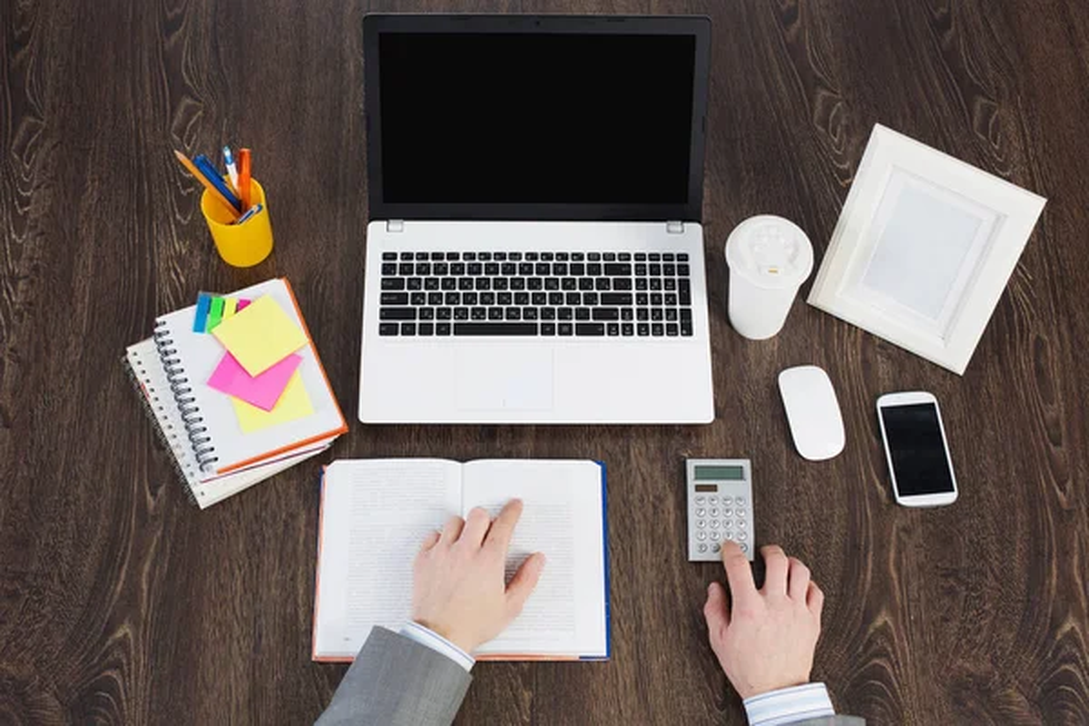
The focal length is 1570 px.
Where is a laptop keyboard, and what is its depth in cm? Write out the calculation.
Pixel: (538, 293)
Edges: (382, 293), (690, 296)
Span in the image = sqrt((690 - 382)**2 + (296 - 293)**2) = 308 px
Physical span ~ 33.9 cm
Depth = focal length * physical span / span in the image = 1570 * 33.9 / 308 = 172.8 cm
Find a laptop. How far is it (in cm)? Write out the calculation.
Pixel: (534, 222)
Edges: (534, 19), (534, 421)
Span in the image = 421 - 19 = 402 px
Physical span ~ 43.7 cm
Depth = focal length * physical span / span in the image = 1570 * 43.7 / 402 = 170.7 cm
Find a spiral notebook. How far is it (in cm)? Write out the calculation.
Pixel: (213, 411)
Edges: (129, 347), (307, 458)
Span in the image = sqrt((307 - 129)**2 + (458 - 347)**2) = 210 px
Physical span ~ 22.2 cm
Depth = focal length * physical span / span in the image = 1570 * 22.2 / 210 = 166.0 cm
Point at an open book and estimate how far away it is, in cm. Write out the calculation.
Pixel: (421, 507)
Edges: (320, 543), (607, 558)
Span in the image = sqrt((607 - 320)**2 + (558 - 543)**2) = 287 px
Physical span ~ 30.0 cm
Depth = focal length * physical span / span in the image = 1570 * 30.0 / 287 = 164.1 cm
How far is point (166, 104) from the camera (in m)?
1.85
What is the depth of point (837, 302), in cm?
172.5
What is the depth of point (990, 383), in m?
1.71
